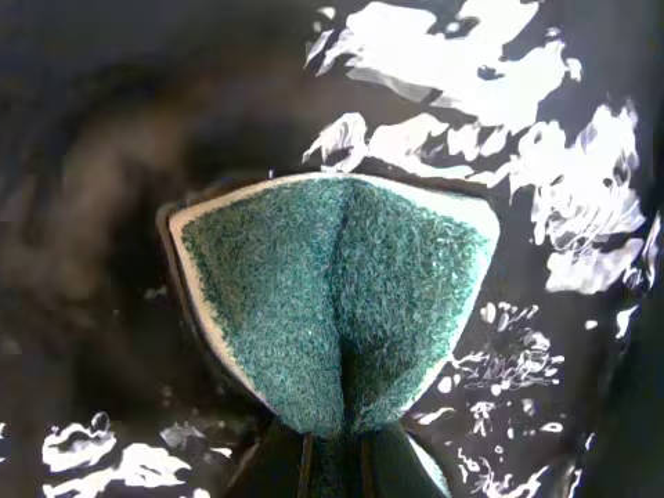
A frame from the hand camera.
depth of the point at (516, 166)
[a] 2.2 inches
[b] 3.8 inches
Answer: b
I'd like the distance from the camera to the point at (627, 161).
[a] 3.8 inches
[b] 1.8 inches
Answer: a
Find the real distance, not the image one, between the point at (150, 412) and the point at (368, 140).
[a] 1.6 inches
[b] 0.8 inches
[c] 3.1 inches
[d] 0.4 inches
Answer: c
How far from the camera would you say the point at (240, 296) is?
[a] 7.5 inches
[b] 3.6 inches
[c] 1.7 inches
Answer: b
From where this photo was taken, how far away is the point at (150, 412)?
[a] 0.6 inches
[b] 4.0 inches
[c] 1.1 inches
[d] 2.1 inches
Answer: b
